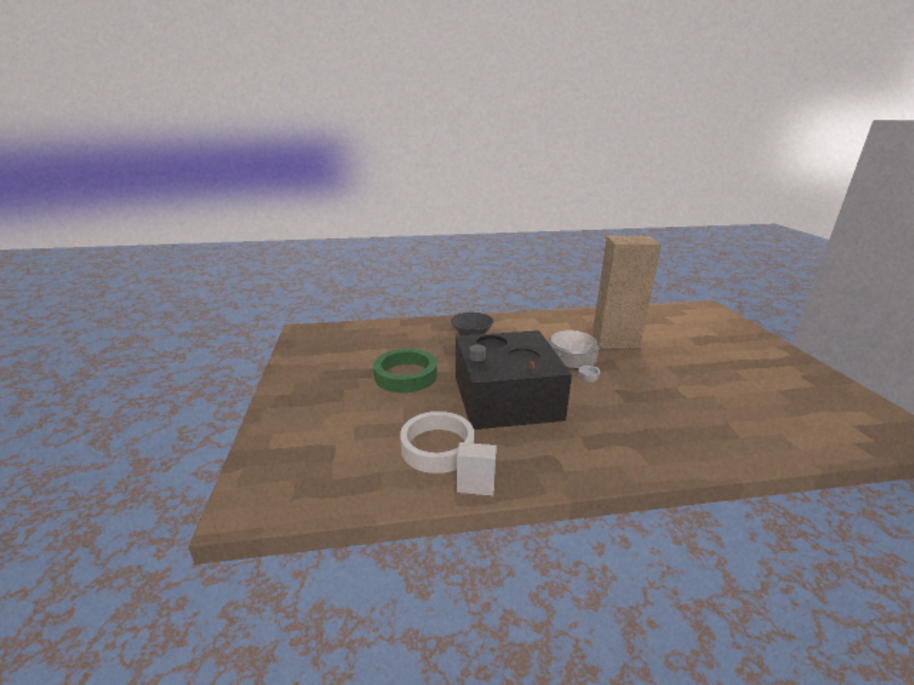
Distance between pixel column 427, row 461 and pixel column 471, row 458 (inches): 2.8 inches
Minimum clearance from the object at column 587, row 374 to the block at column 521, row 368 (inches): 2.4 inches
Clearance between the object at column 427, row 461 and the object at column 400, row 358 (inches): 3.6 inches
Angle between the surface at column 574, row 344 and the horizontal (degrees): 2°
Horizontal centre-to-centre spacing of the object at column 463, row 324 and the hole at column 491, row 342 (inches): 6.8 inches
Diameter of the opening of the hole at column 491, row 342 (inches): 1.8 inches
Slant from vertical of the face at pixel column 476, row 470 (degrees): 0°
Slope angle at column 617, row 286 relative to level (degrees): 90°
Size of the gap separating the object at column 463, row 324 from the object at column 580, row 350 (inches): 4.2 inches
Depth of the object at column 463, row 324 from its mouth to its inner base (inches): 1.0 inches
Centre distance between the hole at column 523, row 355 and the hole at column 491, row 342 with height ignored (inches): 2.4 inches
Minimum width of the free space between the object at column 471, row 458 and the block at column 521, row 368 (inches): 3.7 inches
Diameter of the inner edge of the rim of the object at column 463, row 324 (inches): 3.0 inches
